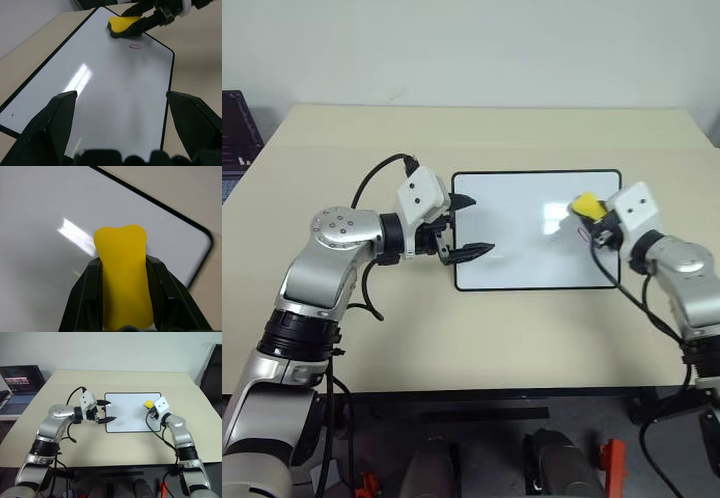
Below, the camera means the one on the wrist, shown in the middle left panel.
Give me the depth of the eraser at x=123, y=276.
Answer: 8.6 centimeters
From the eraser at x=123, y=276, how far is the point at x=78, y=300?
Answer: 3.4 centimeters
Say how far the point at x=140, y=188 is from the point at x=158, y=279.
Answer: 9.0 centimeters
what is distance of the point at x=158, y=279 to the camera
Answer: 6.9 centimeters
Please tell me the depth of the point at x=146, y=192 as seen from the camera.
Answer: 12.4 centimeters
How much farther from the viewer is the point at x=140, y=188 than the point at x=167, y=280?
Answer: 5.7 centimeters
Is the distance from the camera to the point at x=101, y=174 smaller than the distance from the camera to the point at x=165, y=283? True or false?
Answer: false
